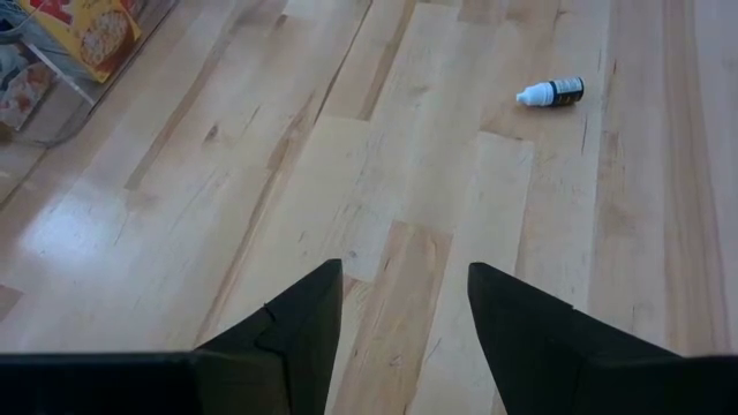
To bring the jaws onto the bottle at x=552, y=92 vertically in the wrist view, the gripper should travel 44 millimeters up.
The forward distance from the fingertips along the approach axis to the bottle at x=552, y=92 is 203 millimeters.
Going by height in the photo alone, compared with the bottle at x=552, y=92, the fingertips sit lower.
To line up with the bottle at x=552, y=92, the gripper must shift right.
